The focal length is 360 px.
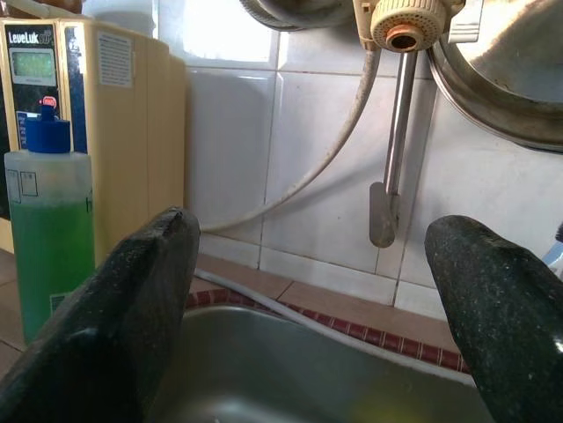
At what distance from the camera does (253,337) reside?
0.426 meters

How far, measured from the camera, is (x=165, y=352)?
7.4 cm

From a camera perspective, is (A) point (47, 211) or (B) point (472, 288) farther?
(A) point (47, 211)

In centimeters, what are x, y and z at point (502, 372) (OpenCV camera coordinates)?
(4.3, 3.2, 6.8)

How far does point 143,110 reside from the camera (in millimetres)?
393

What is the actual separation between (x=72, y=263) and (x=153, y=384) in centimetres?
27.4

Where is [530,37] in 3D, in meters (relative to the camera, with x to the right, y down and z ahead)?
(0.204, -0.138, 0.288)

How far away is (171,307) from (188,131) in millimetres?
465

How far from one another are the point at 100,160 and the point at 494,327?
0.361 metres

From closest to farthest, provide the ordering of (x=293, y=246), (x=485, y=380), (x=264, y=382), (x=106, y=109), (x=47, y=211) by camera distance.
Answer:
(x=485, y=380), (x=47, y=211), (x=106, y=109), (x=264, y=382), (x=293, y=246)

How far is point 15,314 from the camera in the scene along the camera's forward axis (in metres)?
0.356

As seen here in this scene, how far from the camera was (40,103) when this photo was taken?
35.7cm

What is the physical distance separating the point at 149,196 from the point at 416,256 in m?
0.329

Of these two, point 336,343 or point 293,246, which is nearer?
point 336,343

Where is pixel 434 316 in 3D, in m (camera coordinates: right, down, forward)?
(0.186, 0.133, 0.428)

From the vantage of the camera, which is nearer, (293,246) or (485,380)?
(485,380)

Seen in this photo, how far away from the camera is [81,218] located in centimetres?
29.3

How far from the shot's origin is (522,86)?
11.69 inches

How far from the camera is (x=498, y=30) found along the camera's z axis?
0.982ft

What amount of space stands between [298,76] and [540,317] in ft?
1.381

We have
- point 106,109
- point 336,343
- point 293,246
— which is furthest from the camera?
point 293,246

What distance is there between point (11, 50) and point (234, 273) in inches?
13.84

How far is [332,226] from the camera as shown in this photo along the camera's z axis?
457mm
